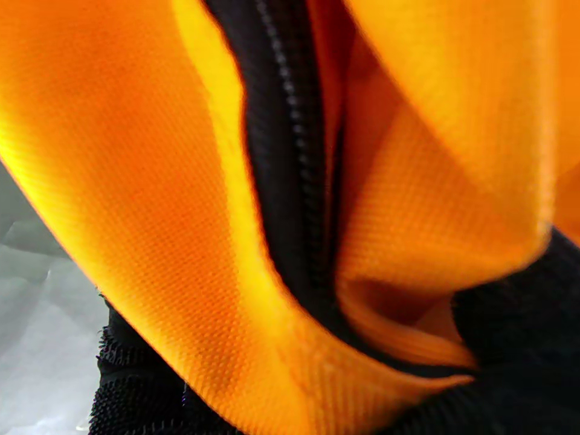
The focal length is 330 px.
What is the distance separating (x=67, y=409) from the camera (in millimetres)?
549

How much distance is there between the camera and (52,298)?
515mm

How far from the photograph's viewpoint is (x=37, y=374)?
519 millimetres

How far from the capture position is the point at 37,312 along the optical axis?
507mm

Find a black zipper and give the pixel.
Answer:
(292, 150)

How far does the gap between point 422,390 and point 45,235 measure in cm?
59.4

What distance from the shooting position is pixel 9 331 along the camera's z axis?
1.614 ft

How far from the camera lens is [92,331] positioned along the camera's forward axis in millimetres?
551

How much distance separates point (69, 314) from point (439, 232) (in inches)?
24.43

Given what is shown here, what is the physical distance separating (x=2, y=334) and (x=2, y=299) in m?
0.053

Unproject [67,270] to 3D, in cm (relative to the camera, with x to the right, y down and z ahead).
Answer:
(-34.4, 8.3, 52.1)

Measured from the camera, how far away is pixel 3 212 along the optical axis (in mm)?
481

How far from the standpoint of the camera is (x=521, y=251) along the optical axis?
5.5 cm

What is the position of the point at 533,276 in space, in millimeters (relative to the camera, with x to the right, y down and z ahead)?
(42, 10, 55)
